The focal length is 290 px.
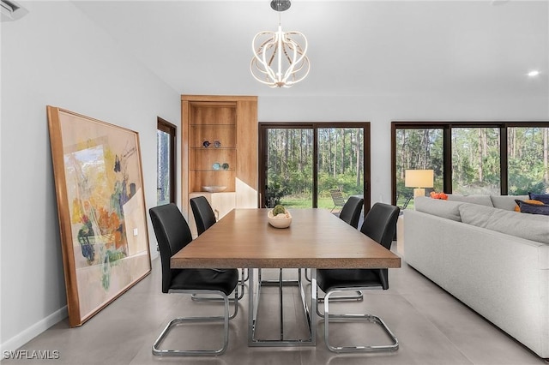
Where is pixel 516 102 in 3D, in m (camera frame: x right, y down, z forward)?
(4.28, -1.41, 5.15)

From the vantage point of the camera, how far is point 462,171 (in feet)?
17.2

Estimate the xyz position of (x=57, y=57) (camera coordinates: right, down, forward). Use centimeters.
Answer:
(-166, -96, 224)

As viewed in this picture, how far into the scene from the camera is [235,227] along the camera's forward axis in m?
2.02

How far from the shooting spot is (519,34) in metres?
2.88

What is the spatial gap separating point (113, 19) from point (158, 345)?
2.69 m

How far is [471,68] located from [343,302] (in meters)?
3.39

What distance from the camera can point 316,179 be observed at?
525 cm

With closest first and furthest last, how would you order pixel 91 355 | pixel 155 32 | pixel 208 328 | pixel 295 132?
pixel 91 355
pixel 208 328
pixel 155 32
pixel 295 132

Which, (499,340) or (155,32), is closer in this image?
(499,340)

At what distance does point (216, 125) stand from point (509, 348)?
15.8ft

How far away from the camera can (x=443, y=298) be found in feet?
8.73

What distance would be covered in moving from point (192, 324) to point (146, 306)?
1.89ft

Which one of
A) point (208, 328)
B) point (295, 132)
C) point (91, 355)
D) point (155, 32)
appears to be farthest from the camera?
point (295, 132)

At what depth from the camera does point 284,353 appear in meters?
1.82

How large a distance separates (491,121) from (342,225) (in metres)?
4.78

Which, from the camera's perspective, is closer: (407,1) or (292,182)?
(407,1)

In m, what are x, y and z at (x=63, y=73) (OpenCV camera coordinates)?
(-1.66, -0.86, 2.29)

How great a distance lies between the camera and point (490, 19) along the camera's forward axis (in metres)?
2.59

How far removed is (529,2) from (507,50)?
106 centimetres

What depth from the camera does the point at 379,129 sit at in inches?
204

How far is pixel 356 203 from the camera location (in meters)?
2.65

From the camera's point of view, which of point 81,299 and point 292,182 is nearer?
point 81,299
